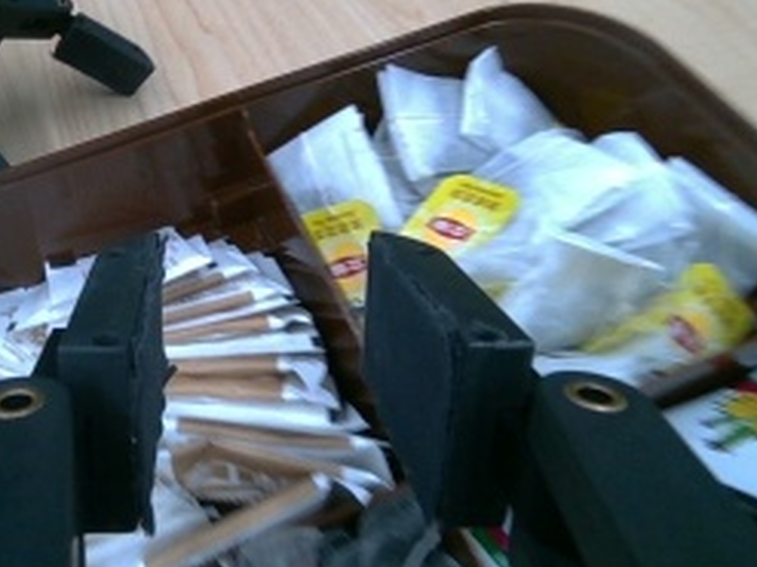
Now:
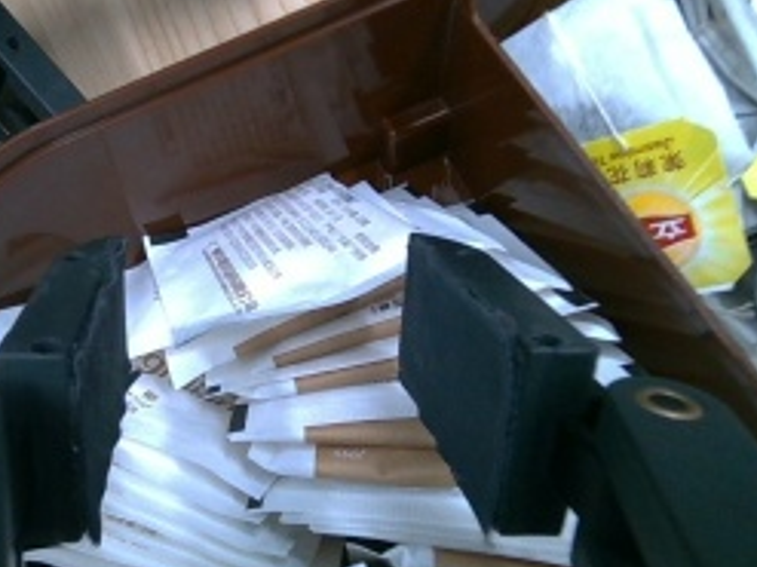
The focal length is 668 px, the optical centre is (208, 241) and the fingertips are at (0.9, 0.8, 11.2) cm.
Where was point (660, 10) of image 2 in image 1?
[355, 136]
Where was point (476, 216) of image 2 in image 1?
[263, 258]
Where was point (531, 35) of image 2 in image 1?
[293, 145]
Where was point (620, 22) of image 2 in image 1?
[335, 142]
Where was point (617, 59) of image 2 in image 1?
[333, 163]
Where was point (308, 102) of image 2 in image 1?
[163, 179]
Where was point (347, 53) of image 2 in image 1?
[194, 148]
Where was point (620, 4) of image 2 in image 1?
[335, 131]
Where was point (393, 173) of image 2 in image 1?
[220, 229]
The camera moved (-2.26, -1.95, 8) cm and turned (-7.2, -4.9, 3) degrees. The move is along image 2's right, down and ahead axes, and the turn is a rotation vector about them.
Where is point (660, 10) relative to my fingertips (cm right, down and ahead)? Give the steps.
Same point in image 1: (355, 136)
Lens distortion: small
Without the rotation = (355, 136) rotated by (7.2, 4.9, -3) degrees = (413, 35)
Disparity in x = 413 - 660 = -247 px
Pixels from centre = 413 - 208 = 205 px
Depth = (focal length · move right - pixels from centre · move ahead) / disparity = (668 · (-2.26) - 205 · 8) / (-247) = (-1509.68 - 1640) / (-247) = -3149.68 / (-247) = 12.8 cm
Right of the camera ≈ 8.8 cm
Down from the camera ≈ -4.5 cm
From the fingertips = (right, down, depth) - fingertips = (8.8, -4.5, 12.8) - (0.9, 0.8, 11.2) = (7.9, -5.3, 1.6) cm
Between the fingers? no
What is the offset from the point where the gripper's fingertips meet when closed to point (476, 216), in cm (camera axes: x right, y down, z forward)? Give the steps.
Same point in image 1: (263, 258)
Lens distortion: small
Without the rotation = (263, 258) rotated by (7.2, 4.9, -3) degrees = (320, 169)
Disparity in x = 320 - 476 = -156 px
Pixels from centre = 320 - 208 = 112 px
Depth = (focal length · move right - pixels from centre · move ahead) / disparity = (668 · (-2.26) - 112 · 8) / (-156) = (-1509.68 - 896) / (-156) = -2405.68 / (-156) = 15.4 cm
Right of the camera = (x - centre x) · depth / focal length = (476 - 208) · 15.4 / 668 = 6.2 cm
Down from the camera = (y - centre y) · depth / focal length = (216 - 241) · 15.4 / 668 = -0.6 cm
From the fingertips = (right, down, depth) - fingertips = (6.2, -0.6, 15.4) - (0.9, 0.8, 11.2) = (5.3, -1.4, 4.2) cm
Between the fingers? no
